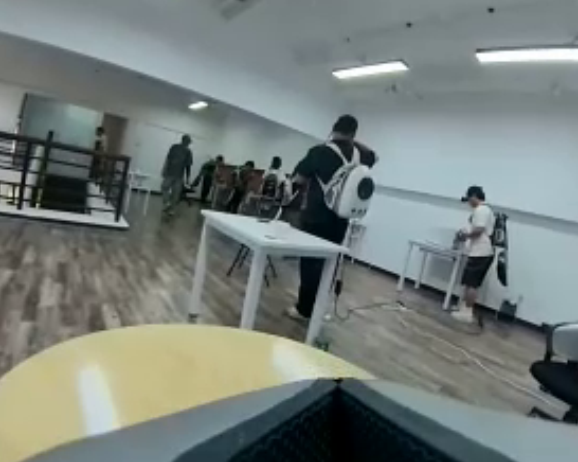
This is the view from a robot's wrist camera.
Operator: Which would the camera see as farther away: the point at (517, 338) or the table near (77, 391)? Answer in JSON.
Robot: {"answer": "point at (517, 338)"}
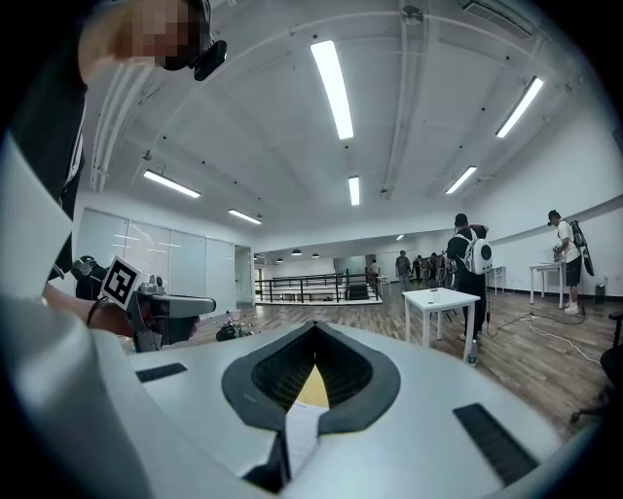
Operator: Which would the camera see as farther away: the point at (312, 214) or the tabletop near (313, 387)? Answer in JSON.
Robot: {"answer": "point at (312, 214)"}
